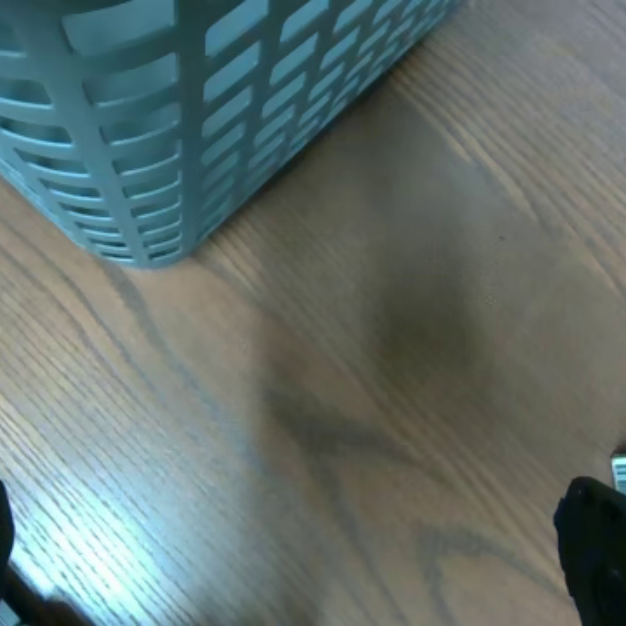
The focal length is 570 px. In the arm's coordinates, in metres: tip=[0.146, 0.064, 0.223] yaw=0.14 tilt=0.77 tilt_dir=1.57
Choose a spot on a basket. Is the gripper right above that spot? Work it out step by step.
Basket: at (134, 105)
Spot straight below the gripper: (223, 498)
Error right in the image: about -0.036 m
Error up in the image: about 0.107 m
Image right, in the arm's axes = (cos(yaw), sin(yaw)) = (cos(0.14), sin(0.14)) = (0.990, 0.140)
Image up, in the arm's axes = (-sin(yaw), cos(yaw)) = (-0.140, 0.990)
Move = error right * image right + error up * image up = -0.036 * (0.990, 0.140) + 0.107 * (-0.140, 0.990) = (-0.051, 0.101) m
Goal = tip + move = (0.146, 0.064) + (-0.051, 0.101) = (0.095, 0.165) m
Length of the move = sqrt((-0.051)^2 + 0.101^2) = 0.113 m
Lined up (within 0.02 m)? 0.113 >= 0.02, so no
